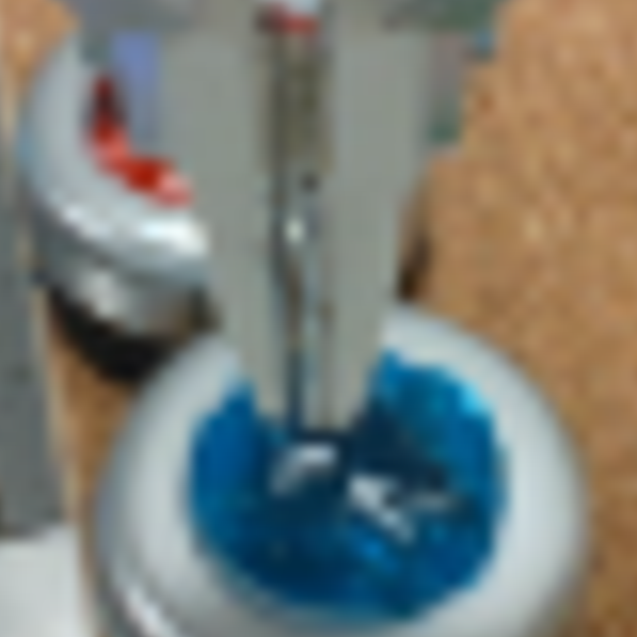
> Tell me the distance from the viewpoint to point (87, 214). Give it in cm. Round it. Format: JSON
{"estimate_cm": 26}
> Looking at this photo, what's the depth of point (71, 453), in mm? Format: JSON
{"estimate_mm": 271}
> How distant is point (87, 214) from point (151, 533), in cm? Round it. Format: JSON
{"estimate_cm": 6}
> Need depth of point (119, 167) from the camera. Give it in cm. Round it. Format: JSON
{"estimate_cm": 26}
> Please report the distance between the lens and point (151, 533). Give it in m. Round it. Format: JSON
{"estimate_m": 0.22}
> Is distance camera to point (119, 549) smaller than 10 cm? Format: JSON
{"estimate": false}
